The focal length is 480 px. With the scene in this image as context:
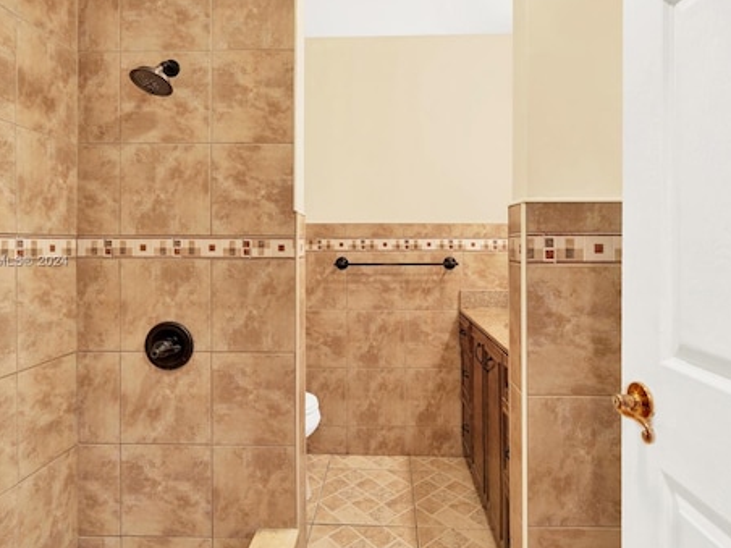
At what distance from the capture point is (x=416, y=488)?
2538 millimetres

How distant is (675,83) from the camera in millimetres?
704

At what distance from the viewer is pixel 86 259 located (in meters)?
1.77

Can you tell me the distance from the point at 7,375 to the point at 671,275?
1737mm

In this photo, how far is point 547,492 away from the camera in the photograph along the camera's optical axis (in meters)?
1.40

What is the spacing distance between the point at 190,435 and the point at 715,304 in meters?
1.69

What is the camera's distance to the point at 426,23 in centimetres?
279

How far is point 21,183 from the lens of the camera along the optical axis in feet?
4.92

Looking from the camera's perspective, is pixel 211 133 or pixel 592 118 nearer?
pixel 592 118

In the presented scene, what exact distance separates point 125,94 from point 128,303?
760 millimetres

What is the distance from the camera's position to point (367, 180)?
3.02 meters

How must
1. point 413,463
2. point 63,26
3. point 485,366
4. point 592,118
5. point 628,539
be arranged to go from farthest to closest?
point 413,463, point 485,366, point 63,26, point 592,118, point 628,539

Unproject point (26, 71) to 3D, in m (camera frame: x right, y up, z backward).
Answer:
(-1.06, 0.63, -1.50)

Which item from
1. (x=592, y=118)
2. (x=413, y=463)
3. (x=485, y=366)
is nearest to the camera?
(x=592, y=118)

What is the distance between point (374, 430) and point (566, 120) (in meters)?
2.21

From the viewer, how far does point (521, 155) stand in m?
1.41

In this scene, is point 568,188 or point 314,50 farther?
point 314,50

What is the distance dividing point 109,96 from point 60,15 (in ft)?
0.94

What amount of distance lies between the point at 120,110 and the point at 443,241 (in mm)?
1900

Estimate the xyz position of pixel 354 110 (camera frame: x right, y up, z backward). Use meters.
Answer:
(-0.06, 1.04, -3.00)

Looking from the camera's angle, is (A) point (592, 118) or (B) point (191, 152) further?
(B) point (191, 152)

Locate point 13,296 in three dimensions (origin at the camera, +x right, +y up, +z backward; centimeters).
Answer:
(-107, -7, -149)

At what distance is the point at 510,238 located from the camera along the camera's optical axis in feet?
5.14
